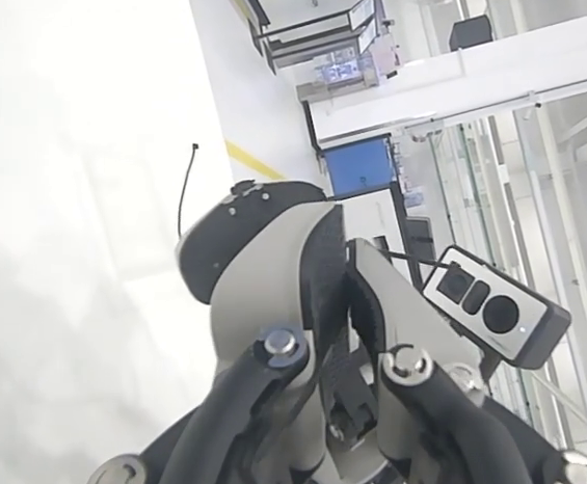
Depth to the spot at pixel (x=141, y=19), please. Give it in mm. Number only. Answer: 440
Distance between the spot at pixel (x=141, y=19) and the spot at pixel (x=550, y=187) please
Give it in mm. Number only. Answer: 4316
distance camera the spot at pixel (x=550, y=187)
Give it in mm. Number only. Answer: 3949
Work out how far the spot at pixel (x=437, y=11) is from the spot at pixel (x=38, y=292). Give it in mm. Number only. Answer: 4629
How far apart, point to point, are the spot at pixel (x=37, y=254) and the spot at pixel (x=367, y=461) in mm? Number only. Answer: 198
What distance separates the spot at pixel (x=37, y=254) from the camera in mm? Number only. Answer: 262
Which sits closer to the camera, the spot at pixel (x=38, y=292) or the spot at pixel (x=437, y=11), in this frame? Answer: spot at pixel (x=38, y=292)
